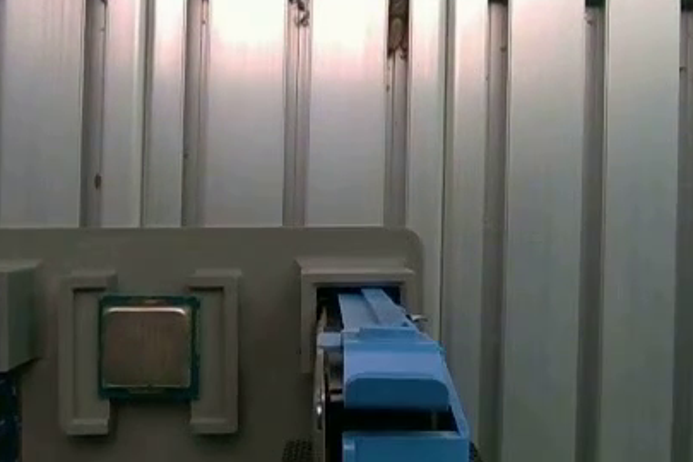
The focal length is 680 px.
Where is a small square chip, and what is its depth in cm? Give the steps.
Pixel: (144, 331)
Edges: (148, 296), (148, 397)
Size in the image = 397 - 296 = 101 px
Physical size ~ 3.7 cm
Depth = focal length * physical size / size in the image = 680 * 3.7 / 101 = 24.9 cm
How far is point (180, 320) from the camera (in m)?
0.248
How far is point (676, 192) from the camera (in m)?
0.276
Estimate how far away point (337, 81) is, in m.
0.271
